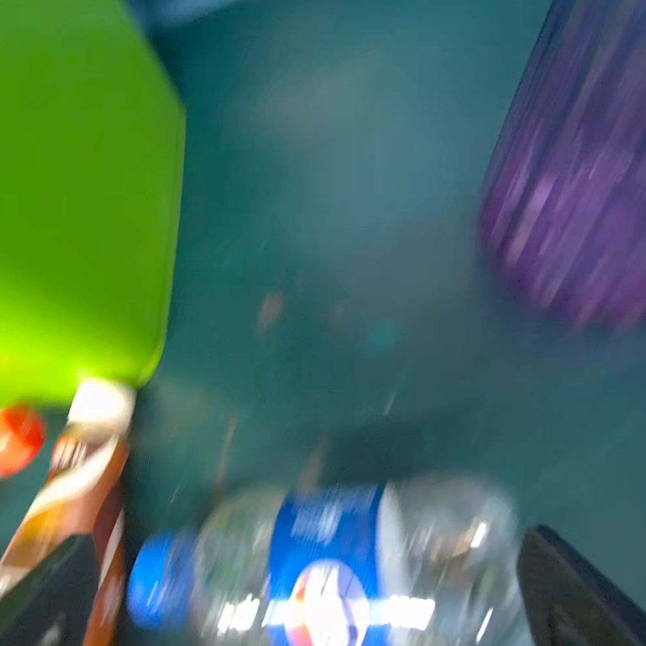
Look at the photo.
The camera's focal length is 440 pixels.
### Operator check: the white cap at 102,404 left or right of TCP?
left

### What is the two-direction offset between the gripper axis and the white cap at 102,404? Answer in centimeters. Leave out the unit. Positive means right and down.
(-10.2, 6.6)

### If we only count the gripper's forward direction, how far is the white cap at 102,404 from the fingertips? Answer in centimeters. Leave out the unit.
13.0

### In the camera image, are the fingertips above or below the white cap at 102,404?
below

